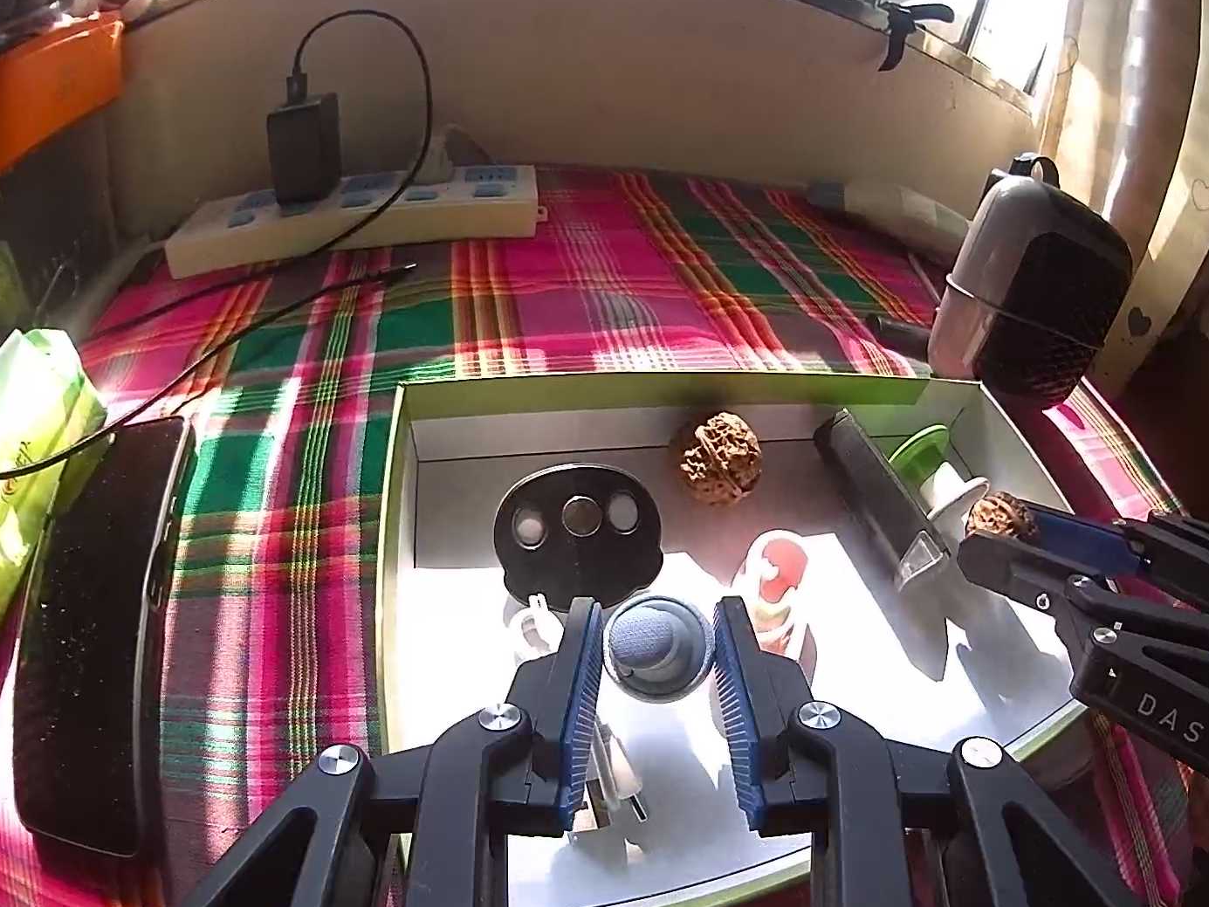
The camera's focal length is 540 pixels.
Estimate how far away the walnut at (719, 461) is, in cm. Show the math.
True size ≈ 2.9 cm
Opposite edges: (705, 417), (733, 503)
Size in pixels = √((733 - 705)² + (503 - 417)²) = 90 px
Distance = focal length × true size / size in pixels = 540 × 2.9 / 90 = 17.4 cm
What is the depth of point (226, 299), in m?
0.218
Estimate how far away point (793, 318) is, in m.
0.283
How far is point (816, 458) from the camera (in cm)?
21.0
